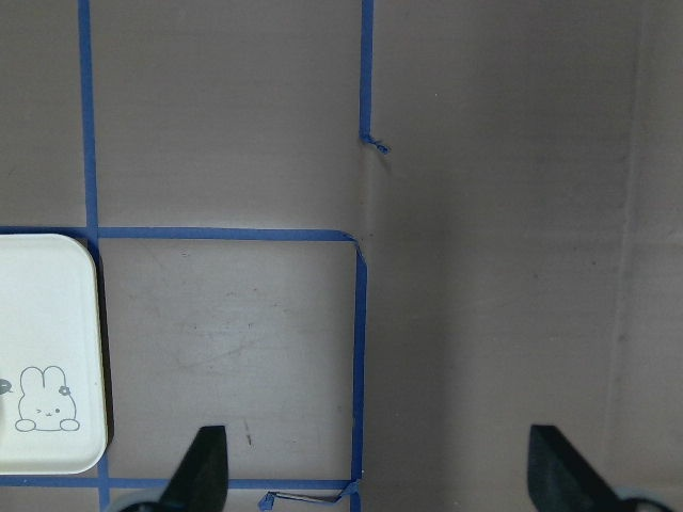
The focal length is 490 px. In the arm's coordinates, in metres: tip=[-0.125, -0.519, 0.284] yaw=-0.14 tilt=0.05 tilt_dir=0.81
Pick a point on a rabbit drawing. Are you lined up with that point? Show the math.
Rabbit drawing: pixel (43, 400)
Spot straight below the gripper: (351, 297)
Offset right in the image ≈ -0.287 m
Offset up in the image ≈ -0.089 m
Image right, in the arm's axes = (cos(yaw), sin(yaw)) = (cos(-0.14), sin(-0.14)) = (0.990, -0.140)
Image up, in the arm's axes = (-sin(yaw), cos(yaw)) = (0.140, 0.990)
Move = offset right × image right + offset up × image up = -0.287 × (0.990, -0.140) + (-0.089) × (0.140, 0.990) = (-0.297, -0.048) m
Target = tip + move = (-0.125, -0.519) + (-0.297, -0.048) = (-0.422, -0.567) m
Length of the move = √((-0.297)² + (-0.048)²) = 0.301 m
Lined up (within 0.02 m)? 0.301 ≥ 0.02, so no
